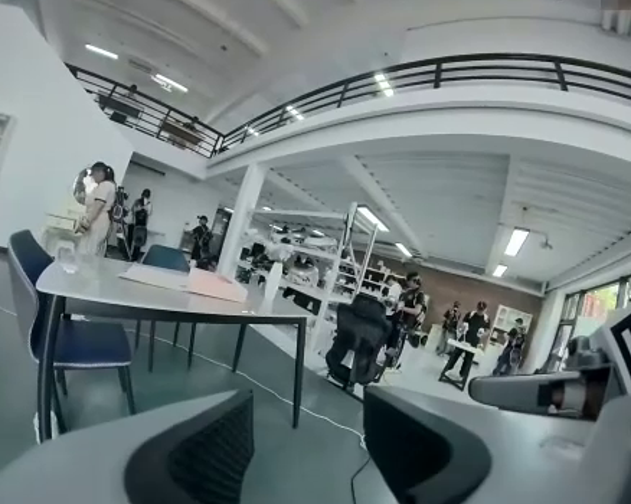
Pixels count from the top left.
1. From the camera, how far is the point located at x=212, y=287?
83cm
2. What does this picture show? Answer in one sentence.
It shows a large indoor workspace with tables, chairs, loaded shelves and several people, seen past the dark jaws of a gripper.
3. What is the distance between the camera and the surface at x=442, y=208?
347cm
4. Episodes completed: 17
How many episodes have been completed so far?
So far, 17 episodes have been completed.
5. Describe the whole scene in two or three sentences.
A white-walled hall has an upper level with a dark railing and long lights on the ceilings. On the left, a table with dark legs stands beside a blue chair, with flat sheets lying on top. Several people stand further back, some near cluttered shelves in the middle and others on the right.
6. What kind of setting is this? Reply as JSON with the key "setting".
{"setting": "large indoor workspace with an upper balcony"}
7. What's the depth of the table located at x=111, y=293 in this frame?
49cm
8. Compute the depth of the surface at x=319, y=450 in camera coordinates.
90cm
